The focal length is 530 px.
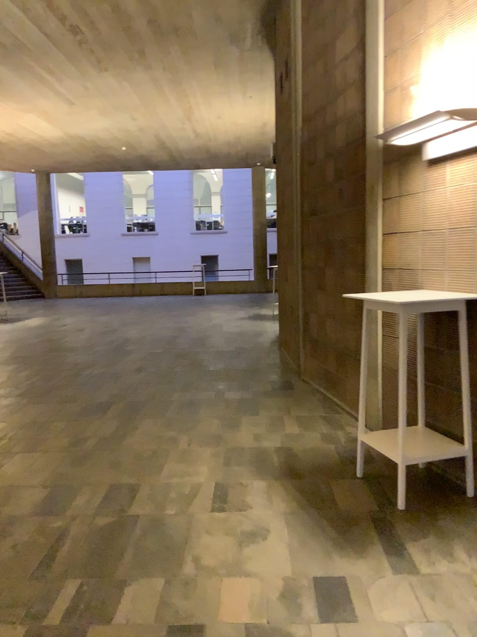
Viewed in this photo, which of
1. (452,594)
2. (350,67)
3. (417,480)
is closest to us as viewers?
(452,594)

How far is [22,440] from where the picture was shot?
4172mm

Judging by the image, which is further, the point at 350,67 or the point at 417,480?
the point at 350,67

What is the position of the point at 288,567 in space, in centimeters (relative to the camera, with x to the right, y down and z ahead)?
(23, 118, 244)

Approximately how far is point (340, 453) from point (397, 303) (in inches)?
53.2

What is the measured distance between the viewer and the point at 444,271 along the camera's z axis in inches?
130

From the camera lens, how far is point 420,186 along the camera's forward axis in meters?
3.47

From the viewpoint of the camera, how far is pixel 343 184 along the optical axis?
15.2 feet

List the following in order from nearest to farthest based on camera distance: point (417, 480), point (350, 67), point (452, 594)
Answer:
1. point (452, 594)
2. point (417, 480)
3. point (350, 67)

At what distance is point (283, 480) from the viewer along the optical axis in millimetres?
3359

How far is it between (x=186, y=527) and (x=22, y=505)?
1.03 metres

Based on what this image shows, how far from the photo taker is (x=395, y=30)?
12.1 ft

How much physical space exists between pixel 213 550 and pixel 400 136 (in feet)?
8.26

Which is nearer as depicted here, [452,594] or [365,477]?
[452,594]

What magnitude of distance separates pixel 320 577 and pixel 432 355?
1.67 meters

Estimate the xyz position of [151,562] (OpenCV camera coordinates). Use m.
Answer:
(-0.41, 1.18, 2.50)

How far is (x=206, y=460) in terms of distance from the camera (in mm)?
3711

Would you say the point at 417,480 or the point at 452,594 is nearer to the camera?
the point at 452,594

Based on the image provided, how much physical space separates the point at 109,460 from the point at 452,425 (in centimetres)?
232

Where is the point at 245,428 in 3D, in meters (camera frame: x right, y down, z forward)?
(0.07, 0.97, 4.39)

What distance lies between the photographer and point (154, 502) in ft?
10.1

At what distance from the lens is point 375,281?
4.05m

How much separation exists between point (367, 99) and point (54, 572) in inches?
145
